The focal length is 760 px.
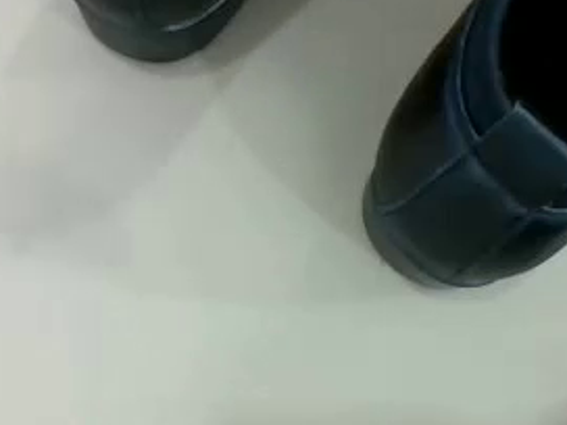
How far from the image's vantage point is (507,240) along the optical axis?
21.8cm

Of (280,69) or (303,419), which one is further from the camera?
(280,69)

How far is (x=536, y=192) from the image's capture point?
0.640 feet

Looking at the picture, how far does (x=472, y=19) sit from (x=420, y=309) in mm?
111

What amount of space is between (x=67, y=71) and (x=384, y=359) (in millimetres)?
159

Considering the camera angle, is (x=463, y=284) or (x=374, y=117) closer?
(x=463, y=284)

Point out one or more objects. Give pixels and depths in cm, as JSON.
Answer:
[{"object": "shoes", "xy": [543, 80], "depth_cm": 21.9}]

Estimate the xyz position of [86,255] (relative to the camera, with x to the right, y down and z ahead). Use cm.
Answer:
(-6.9, 1.4, 26.0)

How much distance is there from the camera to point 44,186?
26.4 cm

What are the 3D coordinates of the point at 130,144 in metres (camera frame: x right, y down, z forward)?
(-0.056, -0.025, 0.272)

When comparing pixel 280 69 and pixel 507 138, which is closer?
pixel 507 138

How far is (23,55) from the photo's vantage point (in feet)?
0.90

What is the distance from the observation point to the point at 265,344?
26.1 cm

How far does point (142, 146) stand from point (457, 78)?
12.1 cm

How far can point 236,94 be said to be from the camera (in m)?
0.28

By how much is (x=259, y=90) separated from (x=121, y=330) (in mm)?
102

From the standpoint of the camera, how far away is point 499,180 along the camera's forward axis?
19.9 centimetres

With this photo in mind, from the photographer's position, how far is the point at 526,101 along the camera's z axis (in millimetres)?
214
